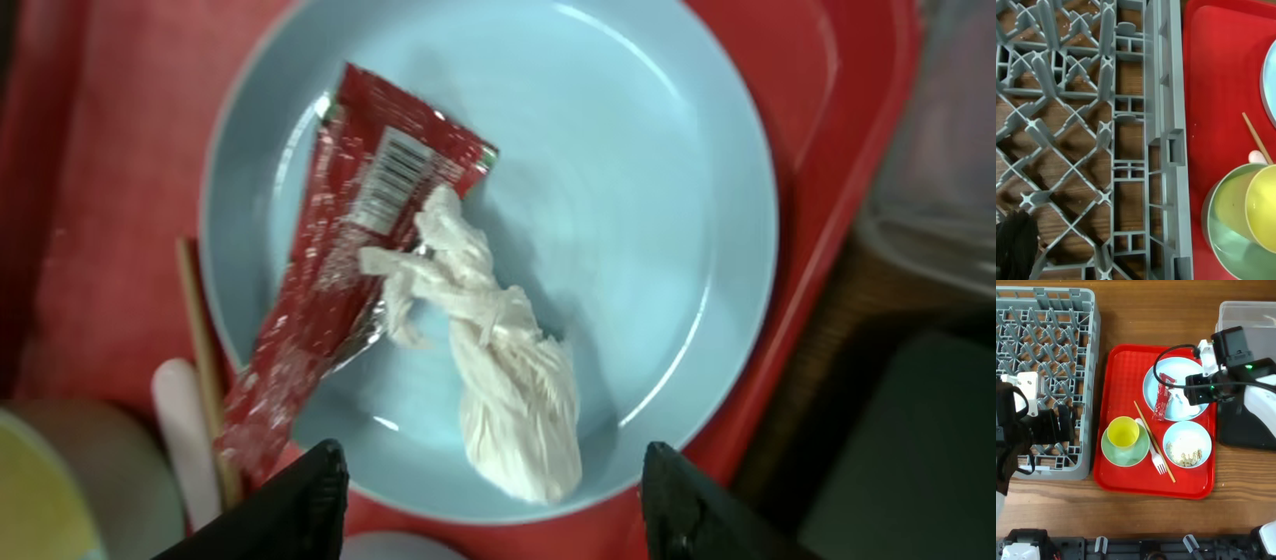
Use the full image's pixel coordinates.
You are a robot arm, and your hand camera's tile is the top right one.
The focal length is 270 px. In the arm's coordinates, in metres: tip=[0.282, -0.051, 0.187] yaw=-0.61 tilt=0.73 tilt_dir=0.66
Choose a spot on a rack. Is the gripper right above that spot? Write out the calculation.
Rack: pixel (1025, 105)
Spot straight below the gripper: (1117, 206)
Gap right in the picture ~ -0.091 m
Gap up in the picture ~ 0.091 m
Picture right, in the arm's axes = (cos(yaw), sin(yaw)) = (cos(-0.61), sin(-0.61)) = (0.820, -0.573)
Picture up, in the arm's axes = (-sin(yaw), cos(yaw)) = (0.573, 0.820)
Move = gap right * picture right + gap up * picture up = -0.091 * (0.820, -0.573) + 0.091 * (0.573, 0.820) = (-0.022, 0.127) m
Target = tip + move = (0.282, -0.051) + (-0.022, 0.127) = (0.260, 0.076) m
Length of the move = sqrt((-0.022)**2 + 0.127**2) = 0.129 m
Lined up (within 0.02 m)? 0.129 >= 0.02, so no
